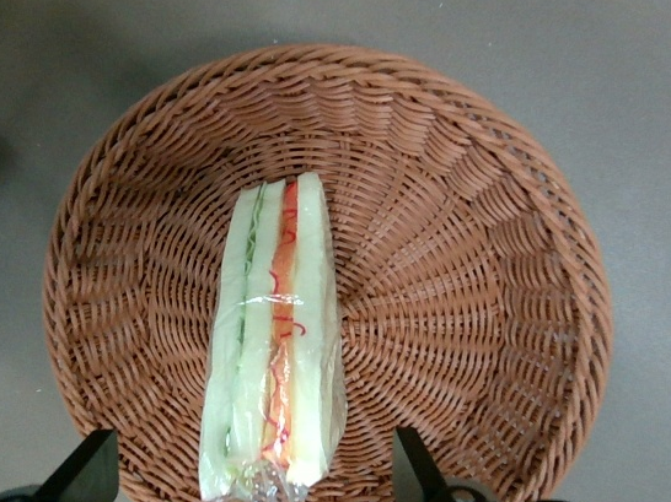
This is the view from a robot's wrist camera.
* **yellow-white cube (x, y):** Not in this picture
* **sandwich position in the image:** (x=272, y=344)
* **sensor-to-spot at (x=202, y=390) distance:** 30 cm
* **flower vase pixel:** Not in this picture
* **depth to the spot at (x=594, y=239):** 22 cm
